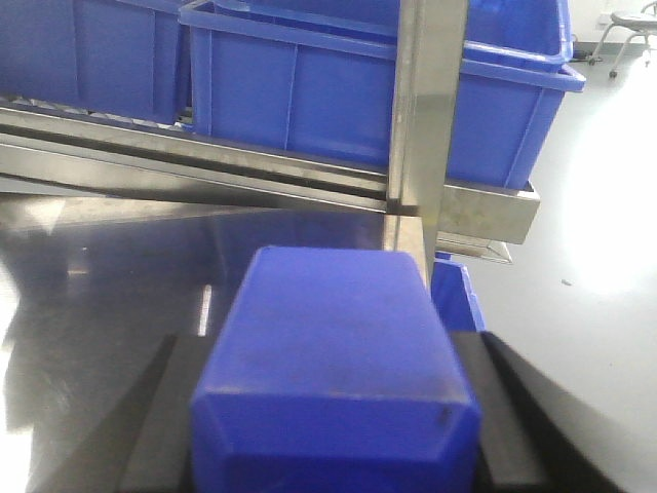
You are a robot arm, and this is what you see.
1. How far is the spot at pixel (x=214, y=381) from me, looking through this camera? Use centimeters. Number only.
7.6
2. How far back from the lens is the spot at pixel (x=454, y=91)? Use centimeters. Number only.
54.5
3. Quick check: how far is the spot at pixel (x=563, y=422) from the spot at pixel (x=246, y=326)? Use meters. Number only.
0.056
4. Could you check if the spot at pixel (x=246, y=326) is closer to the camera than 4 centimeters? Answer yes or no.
no
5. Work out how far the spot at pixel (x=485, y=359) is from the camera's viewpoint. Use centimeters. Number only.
10.8
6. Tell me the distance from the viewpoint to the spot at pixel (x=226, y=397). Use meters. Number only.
0.074
